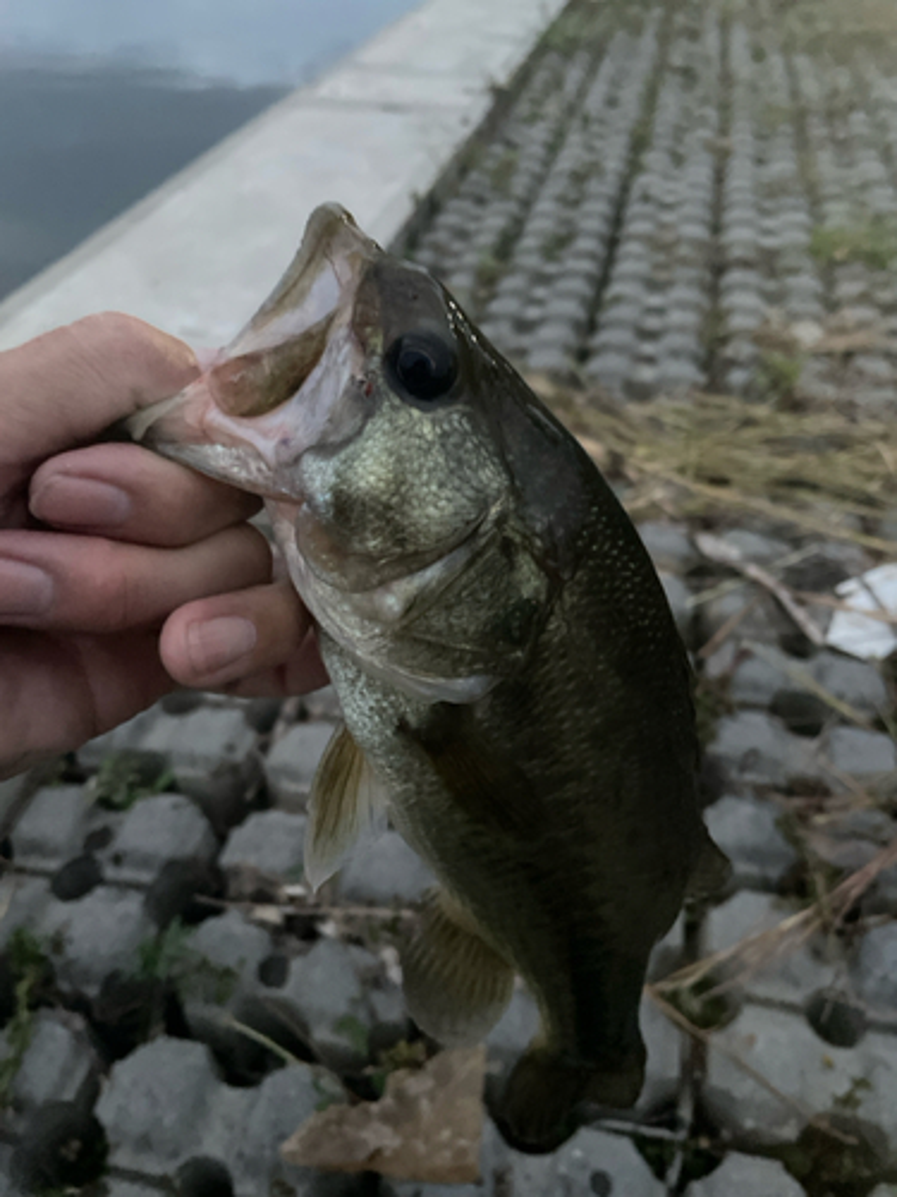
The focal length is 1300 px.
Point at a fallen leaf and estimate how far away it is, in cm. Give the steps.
Position in the image: (405, 1126)
Edge pixels: (288, 1162), (481, 1102)
Size in the image = √((481 − 288)² + (1162 − 1102)²) = 202 px
Actual size ≈ 10.0 cm
Depth = focal length × actual size ÷ size in the image = 1300 × 10.0 ÷ 202 = 64.4 cm
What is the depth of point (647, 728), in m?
0.522
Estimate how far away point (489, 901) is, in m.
0.562
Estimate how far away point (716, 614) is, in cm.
95.3
